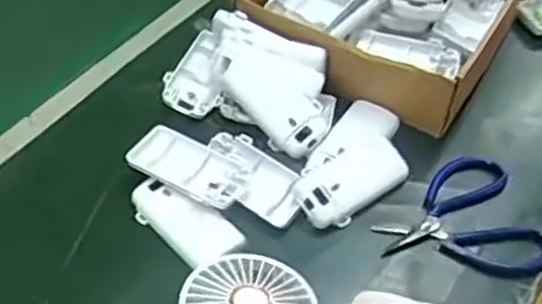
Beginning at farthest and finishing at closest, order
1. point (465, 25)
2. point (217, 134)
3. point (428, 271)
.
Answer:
point (465, 25) → point (217, 134) → point (428, 271)

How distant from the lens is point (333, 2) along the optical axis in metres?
0.65

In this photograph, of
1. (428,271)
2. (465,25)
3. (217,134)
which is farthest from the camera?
(465,25)

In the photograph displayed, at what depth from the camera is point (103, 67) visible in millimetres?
668

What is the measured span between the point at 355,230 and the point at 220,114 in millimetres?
154

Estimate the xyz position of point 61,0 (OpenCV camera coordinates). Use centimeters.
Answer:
(-22.3, -16.1, 76.5)

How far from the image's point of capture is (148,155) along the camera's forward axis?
559mm

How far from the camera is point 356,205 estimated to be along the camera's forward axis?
558 millimetres

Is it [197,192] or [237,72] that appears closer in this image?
[197,192]

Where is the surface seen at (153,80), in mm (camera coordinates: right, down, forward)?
(-100, -62, 617)

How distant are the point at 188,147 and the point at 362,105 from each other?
0.15 meters

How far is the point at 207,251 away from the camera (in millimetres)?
538

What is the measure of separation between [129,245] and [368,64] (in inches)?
9.58

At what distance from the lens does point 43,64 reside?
771 millimetres

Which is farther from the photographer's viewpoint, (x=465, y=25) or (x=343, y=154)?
(x=465, y=25)

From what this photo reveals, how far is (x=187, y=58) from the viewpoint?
2.120 feet

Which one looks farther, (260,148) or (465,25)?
(465,25)

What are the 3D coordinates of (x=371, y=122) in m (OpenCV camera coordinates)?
(0.083, -0.024, 0.603)

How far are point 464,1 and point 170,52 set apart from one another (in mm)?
272

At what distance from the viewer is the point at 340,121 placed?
59.3 cm

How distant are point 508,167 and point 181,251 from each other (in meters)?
0.30

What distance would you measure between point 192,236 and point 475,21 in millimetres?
331

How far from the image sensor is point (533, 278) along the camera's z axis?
20.77 inches
